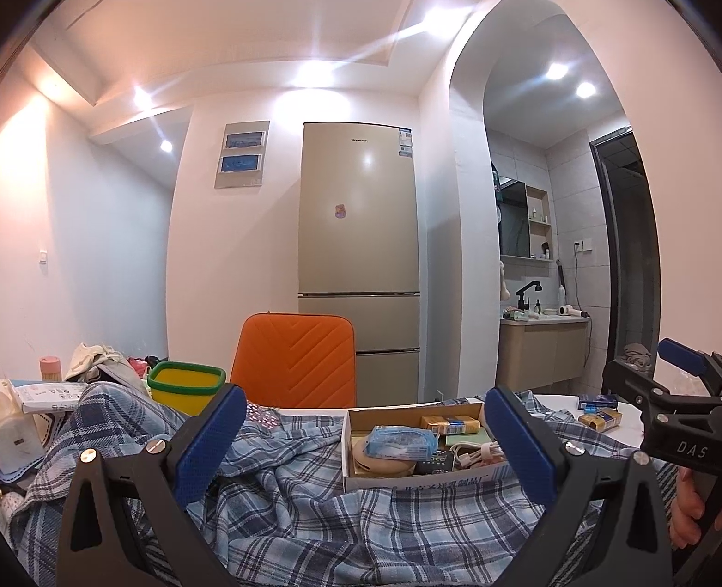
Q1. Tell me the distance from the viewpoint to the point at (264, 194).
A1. About 162 centimeters.

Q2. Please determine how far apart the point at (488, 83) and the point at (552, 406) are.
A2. It's about 193 centimeters.

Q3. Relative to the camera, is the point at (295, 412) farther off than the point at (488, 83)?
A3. No.

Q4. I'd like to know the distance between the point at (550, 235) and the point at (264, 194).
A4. Close to 216 centimeters.

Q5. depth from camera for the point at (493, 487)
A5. Around 25 centimeters.

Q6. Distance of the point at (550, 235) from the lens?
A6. Approximately 191 centimeters.

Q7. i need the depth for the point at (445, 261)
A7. I'd say 152 centimeters.

